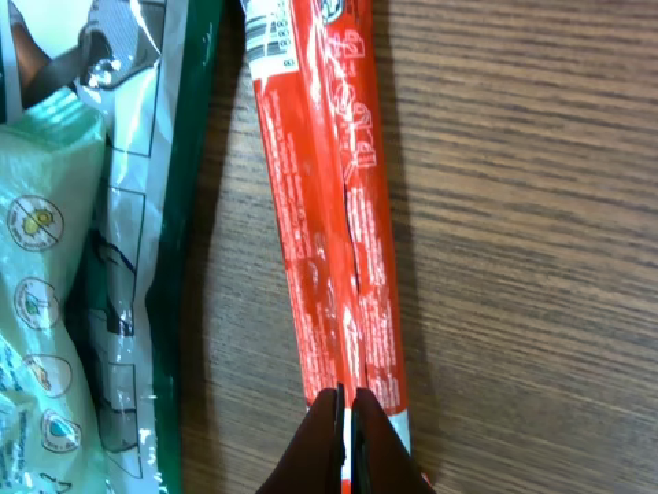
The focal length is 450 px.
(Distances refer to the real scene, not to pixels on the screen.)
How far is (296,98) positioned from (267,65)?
0.034 feet

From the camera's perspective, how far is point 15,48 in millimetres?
120

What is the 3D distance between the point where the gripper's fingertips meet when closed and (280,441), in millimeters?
51

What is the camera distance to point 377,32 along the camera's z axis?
10.2 centimetres

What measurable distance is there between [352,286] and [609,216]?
0.197 feet

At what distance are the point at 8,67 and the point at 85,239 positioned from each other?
0.173ft

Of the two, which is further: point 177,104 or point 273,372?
point 273,372

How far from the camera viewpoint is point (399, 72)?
103mm

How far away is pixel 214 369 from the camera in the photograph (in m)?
0.137

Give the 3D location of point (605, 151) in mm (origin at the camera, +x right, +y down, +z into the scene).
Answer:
(60, -21, 94)

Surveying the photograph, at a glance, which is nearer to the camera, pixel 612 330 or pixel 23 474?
pixel 612 330

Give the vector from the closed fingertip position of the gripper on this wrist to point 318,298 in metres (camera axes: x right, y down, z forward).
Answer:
(-0.006, -0.022, 0.020)

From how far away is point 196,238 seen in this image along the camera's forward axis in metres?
0.129

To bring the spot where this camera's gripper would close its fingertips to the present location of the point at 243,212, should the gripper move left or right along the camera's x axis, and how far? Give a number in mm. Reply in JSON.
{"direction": "left", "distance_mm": 27}

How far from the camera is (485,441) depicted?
0.116 meters

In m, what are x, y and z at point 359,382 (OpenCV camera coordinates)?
(0.008, 0.035, 0.113)

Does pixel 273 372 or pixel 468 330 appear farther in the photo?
pixel 273 372

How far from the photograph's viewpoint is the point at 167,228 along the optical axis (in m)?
0.116

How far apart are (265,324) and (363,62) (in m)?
0.075

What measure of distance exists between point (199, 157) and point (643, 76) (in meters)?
0.103

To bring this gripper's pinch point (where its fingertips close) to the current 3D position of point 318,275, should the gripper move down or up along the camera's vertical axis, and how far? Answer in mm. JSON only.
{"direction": "up", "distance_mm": 28}

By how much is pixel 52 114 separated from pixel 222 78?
41mm

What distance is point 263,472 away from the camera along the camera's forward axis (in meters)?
0.141

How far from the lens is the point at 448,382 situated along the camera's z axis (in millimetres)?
115

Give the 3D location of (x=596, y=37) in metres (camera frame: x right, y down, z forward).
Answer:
(0.056, -0.043, 0.089)
